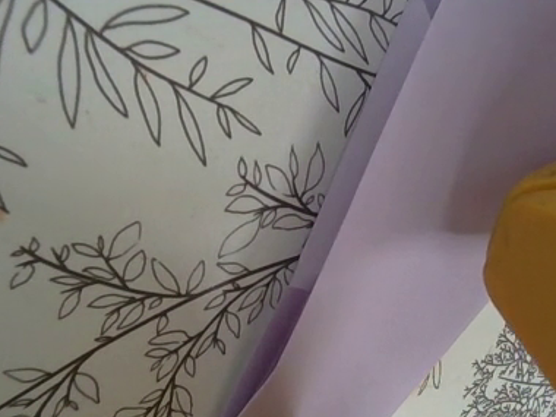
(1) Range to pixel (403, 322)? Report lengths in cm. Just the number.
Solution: 9.8
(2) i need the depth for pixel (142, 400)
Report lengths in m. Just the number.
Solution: 0.073
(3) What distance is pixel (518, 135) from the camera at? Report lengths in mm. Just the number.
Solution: 91
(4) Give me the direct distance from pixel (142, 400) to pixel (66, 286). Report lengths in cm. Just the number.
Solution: 2.0
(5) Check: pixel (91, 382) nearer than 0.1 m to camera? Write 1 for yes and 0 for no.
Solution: 1
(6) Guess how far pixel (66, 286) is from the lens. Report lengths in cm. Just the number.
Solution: 6.4
